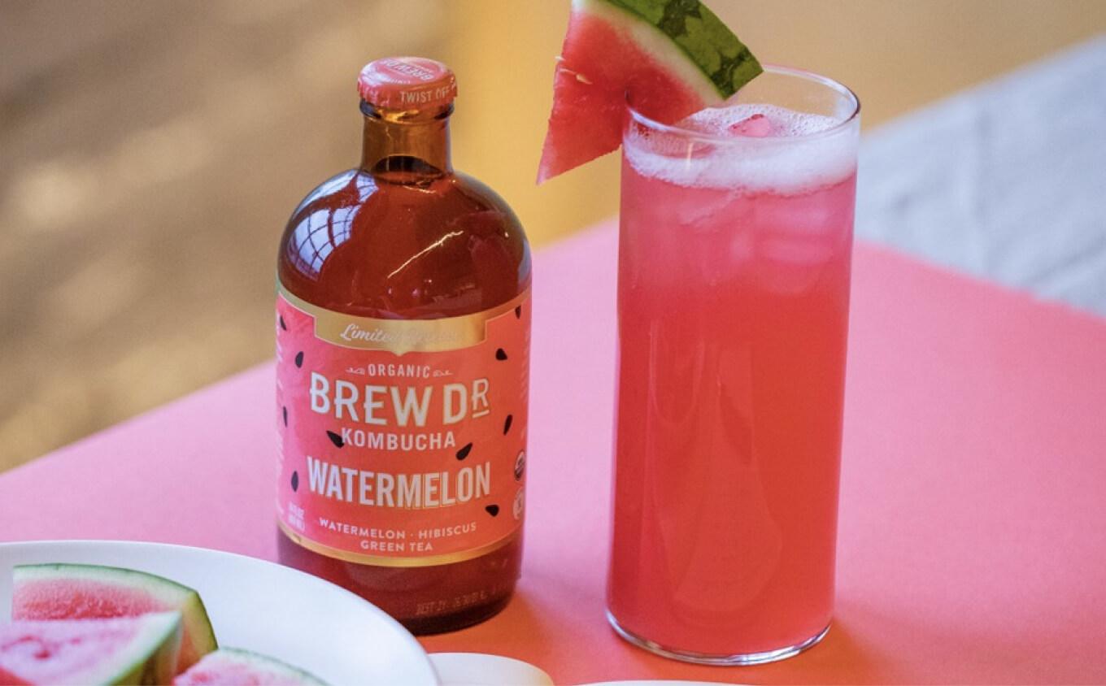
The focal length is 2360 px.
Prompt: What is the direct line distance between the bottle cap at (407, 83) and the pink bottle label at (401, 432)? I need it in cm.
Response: 10.1cm

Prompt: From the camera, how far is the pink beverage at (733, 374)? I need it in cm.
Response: 67.5cm

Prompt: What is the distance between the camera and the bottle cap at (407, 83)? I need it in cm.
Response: 66.8cm

